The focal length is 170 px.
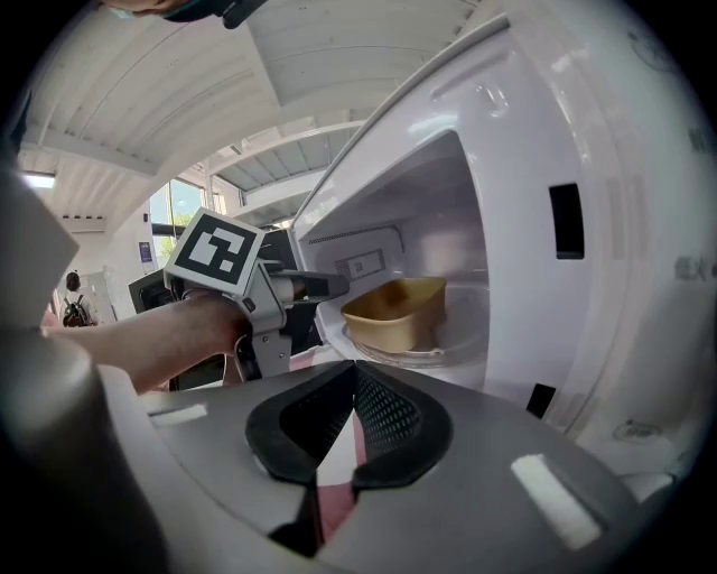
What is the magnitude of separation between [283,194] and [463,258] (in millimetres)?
1137

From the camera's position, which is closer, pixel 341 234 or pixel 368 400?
pixel 368 400

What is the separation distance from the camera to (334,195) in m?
0.140

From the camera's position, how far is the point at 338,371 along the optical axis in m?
0.093

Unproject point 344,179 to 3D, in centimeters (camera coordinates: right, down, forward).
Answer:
(-1.0, -7.8, 12.0)

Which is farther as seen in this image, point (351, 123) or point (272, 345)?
point (351, 123)

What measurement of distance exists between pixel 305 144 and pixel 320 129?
0.176 m

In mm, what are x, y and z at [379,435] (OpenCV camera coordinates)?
(12, 84, 71)

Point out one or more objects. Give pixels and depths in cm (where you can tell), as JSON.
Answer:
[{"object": "glass plate", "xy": [426, 358]}, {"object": "tan container", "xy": [394, 313], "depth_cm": 29.3}]

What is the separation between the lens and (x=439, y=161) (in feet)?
0.261

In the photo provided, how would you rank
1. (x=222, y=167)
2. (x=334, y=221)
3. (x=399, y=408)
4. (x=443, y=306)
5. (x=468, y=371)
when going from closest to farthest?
(x=399, y=408), (x=468, y=371), (x=334, y=221), (x=443, y=306), (x=222, y=167)

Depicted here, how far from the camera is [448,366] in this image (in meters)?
0.155

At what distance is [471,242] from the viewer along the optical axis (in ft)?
0.953

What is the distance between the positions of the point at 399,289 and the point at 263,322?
250 mm

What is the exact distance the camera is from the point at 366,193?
0.398 feet

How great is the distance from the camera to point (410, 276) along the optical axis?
0.428m

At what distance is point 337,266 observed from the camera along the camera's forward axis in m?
0.355

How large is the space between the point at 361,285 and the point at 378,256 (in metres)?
0.086
